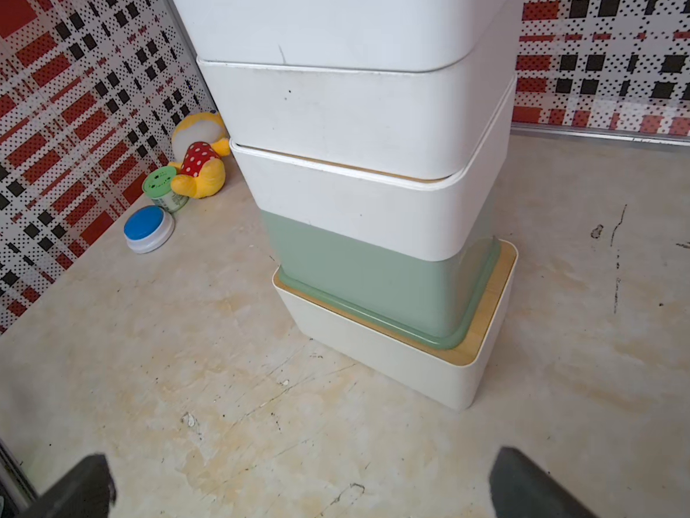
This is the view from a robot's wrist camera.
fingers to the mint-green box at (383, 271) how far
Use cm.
21.6

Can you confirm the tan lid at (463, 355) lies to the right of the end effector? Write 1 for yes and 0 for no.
1

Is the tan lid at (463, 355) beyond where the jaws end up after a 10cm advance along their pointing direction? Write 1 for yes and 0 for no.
1

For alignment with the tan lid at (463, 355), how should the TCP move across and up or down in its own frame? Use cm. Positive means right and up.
(13.5, -11.7)

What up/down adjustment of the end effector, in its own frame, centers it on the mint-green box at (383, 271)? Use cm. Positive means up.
-5.3

